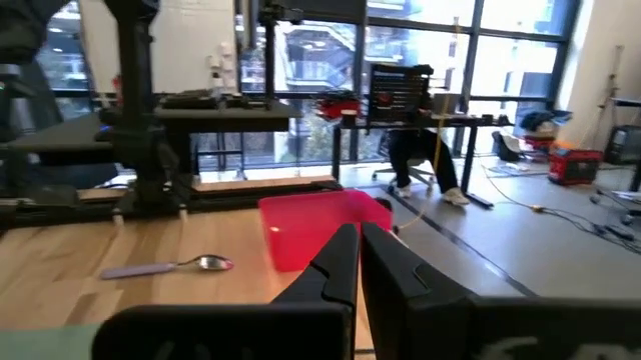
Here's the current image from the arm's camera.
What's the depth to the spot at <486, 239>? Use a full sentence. The z-distance from the camera to the spot at <486, 239> is 92.9 in.
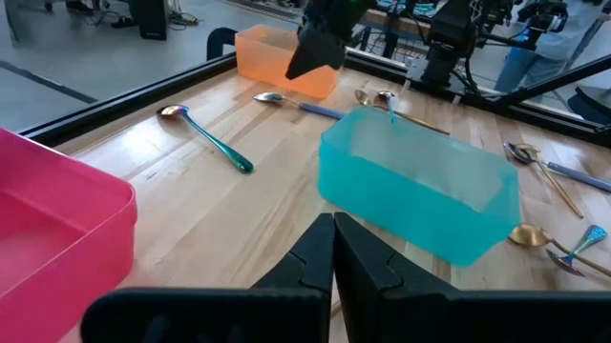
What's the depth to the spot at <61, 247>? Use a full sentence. The z-distance from the camera to the spot at <61, 247> is 9.1 in.
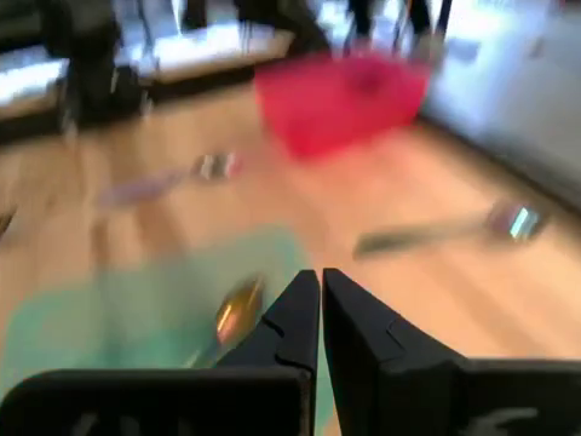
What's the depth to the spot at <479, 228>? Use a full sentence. The z-distance from the camera to the spot at <479, 228> is 14.5 in.
